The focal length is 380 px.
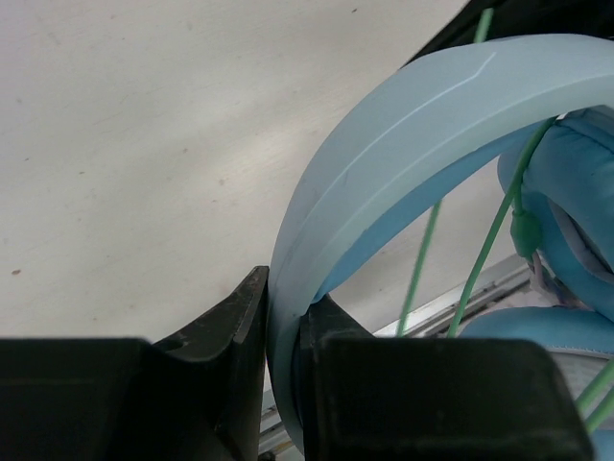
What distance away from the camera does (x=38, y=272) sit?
0.338 metres

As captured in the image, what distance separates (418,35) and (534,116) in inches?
14.51

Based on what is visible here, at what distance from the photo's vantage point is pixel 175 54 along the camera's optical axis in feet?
1.160

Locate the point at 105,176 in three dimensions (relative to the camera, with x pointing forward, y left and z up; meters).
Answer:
(0.346, 0.180, 0.053)

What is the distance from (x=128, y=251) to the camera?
1.147 ft

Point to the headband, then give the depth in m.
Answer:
(384,145), 0.092 m

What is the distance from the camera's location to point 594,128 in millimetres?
127

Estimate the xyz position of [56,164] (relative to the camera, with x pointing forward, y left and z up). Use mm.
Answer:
(339, 221, 63)

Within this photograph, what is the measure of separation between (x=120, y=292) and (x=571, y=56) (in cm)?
36.3

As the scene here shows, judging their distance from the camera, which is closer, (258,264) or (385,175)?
(385,175)

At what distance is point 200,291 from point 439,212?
257 millimetres

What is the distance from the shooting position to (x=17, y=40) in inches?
13.08

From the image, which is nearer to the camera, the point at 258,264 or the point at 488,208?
the point at 258,264

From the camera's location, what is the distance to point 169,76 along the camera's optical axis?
0.353 meters

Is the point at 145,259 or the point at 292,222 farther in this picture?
the point at 145,259

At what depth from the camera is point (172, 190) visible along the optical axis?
1.165ft

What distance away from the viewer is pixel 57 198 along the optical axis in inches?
13.36

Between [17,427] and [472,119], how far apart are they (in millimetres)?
88
